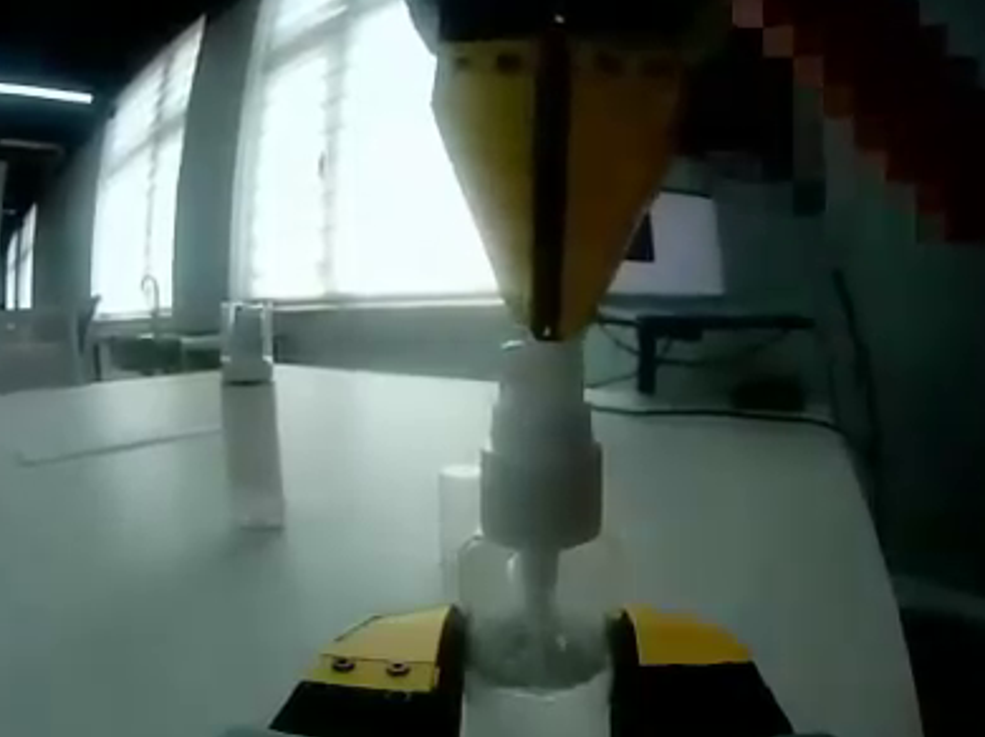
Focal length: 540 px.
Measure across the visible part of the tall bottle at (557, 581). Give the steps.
Physical size: about 3.1 cm
Endpoints: (460, 581), (620, 581)
Apparent size = 620 - 460 = 160 px
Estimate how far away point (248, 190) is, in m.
2.06
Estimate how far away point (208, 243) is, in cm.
223.4
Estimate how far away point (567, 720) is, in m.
0.09
